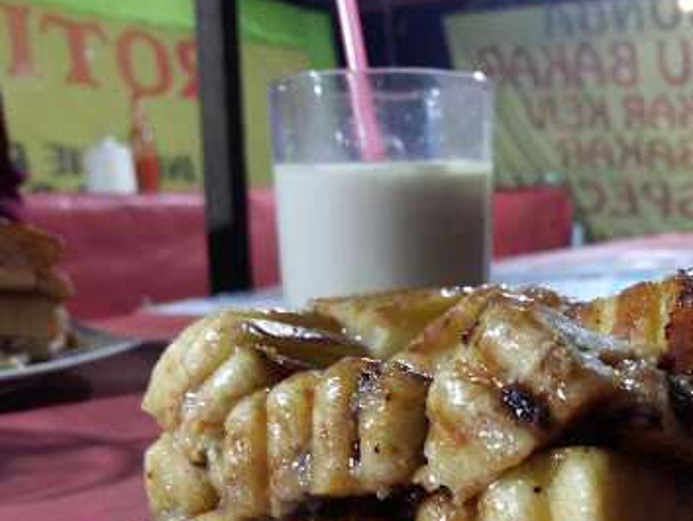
Question: how far away is the glass of milk at (381,179) from the camera in this shot
Round it.
Answer: 48 centimetres.

Question: Need depth of the glass rim at (375,73) from the camera. Round it.
Answer: 47 centimetres.

Question: Estimate the true distance between the glass rim at (375,73) and the milky white beverage at (381,227). Round it.
Answer: 5 centimetres.

Question: How far does the camera sit from the surface at (428,120)? Round it.
Answer: 49 centimetres.

